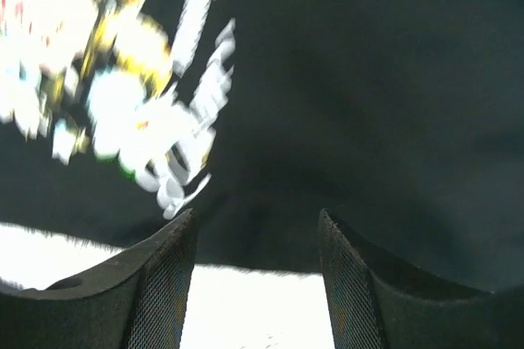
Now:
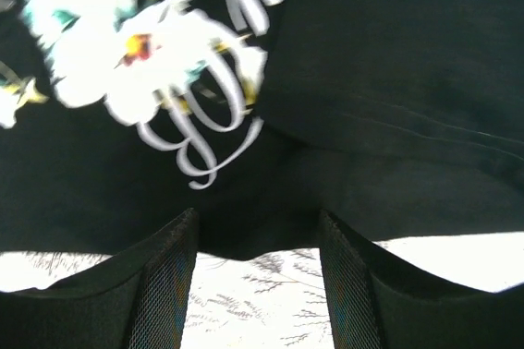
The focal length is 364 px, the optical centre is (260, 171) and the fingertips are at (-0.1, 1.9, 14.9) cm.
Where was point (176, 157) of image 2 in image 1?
[158, 193]
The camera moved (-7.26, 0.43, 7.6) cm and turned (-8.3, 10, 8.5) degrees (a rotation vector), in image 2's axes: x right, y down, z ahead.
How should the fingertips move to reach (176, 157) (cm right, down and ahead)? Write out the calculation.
Same point in image 1: (158, 193)
Lens distortion: small
Without the rotation = (158, 193) rotated by (8.3, -10, -8.5) degrees = (86, 161)
Parallax in x = 86 - 176 = -90 px
Pixels from centre = 86 - 260 = -174 px
Depth = (focal length * move right - pixels from centre * move ahead) / parallax = (364 * (-7.26) - (-174) * 7.6) / (-90) = (-2642.64 - (-1322.4)) / (-90) = -1320.24 / (-90) = 14.7 cm
Right of the camera = (x - centre x) * depth / focal length = (176 - 260) * 14.7 / 364 = -3.4 cm
Down from the camera = (y - centre y) * depth / focal length = (157 - 171) * 14.7 / 364 = -0.6 cm
Offset = (right, down, depth) - fingertips = (-3.4, -0.6, 14.7) - (-0.1, 1.9, 14.9) = (-3.3, -2.5, -0.2) cm
Between the fingers? no
